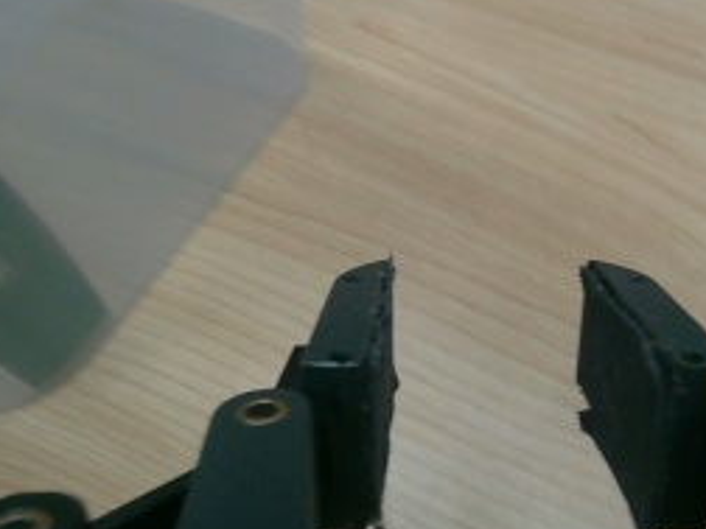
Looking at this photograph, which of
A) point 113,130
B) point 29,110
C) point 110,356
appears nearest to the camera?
point 29,110

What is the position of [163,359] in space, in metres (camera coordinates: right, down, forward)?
(-0.053, 0.027, 0.182)

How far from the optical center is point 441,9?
26.9cm

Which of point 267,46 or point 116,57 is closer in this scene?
point 116,57

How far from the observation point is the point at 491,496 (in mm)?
155

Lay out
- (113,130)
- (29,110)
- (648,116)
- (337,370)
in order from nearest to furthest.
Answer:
1. (337,370)
2. (29,110)
3. (113,130)
4. (648,116)

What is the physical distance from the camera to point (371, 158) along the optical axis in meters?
0.221

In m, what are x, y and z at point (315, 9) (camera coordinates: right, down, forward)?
(-0.015, -0.111, 0.270)

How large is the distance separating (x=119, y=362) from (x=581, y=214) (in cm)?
15.4

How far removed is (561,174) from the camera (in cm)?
21.4

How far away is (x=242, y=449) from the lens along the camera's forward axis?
65mm

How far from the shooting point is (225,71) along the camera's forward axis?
0.630 feet

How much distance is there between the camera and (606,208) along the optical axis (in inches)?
8.07

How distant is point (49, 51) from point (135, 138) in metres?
0.038

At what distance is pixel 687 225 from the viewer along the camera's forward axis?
0.655ft

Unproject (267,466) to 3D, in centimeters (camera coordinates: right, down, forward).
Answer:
(-0.8, 2.0, 6.2)

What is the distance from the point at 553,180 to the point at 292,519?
18.4 centimetres

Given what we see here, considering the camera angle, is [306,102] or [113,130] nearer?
[113,130]

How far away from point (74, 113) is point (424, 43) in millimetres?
153

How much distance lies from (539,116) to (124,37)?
0.149m

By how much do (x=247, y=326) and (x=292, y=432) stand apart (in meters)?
0.122

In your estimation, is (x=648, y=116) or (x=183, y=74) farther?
(x=648, y=116)

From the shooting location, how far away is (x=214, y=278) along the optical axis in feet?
0.643
